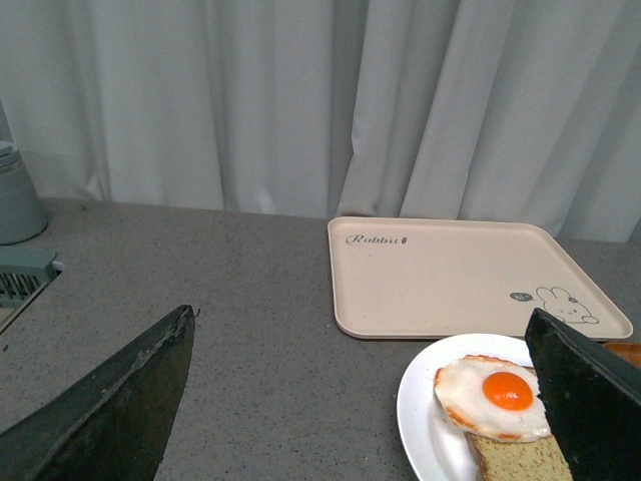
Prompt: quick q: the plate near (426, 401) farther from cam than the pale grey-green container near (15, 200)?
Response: nope

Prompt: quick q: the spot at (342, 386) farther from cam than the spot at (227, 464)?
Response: yep

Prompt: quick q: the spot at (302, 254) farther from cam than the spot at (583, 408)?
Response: yep

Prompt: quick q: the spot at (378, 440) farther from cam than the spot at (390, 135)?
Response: nope

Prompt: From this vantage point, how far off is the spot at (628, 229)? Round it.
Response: 69 cm

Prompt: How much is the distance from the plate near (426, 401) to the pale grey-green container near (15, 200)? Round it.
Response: 61 cm

